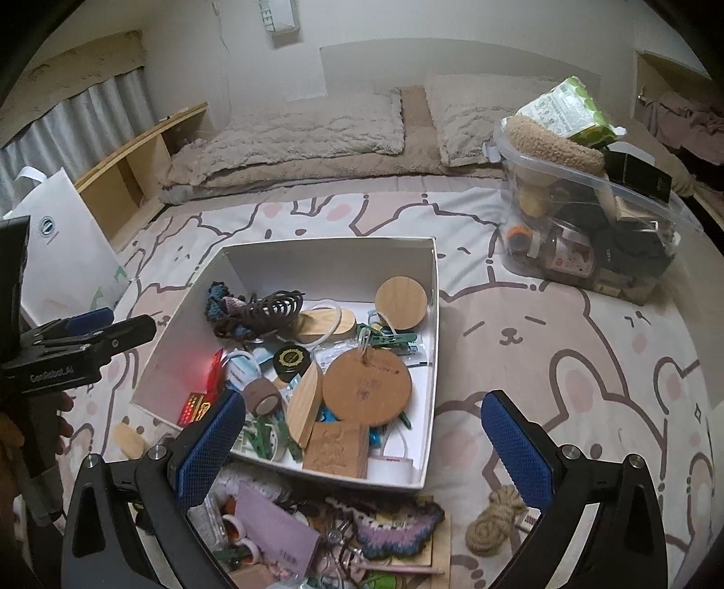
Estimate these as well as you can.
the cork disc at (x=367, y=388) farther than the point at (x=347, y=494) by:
82 mm
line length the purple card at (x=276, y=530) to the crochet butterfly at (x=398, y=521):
108 mm
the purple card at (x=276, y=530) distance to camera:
182 mm
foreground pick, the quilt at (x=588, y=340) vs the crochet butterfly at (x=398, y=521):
The crochet butterfly
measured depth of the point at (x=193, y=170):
700 mm
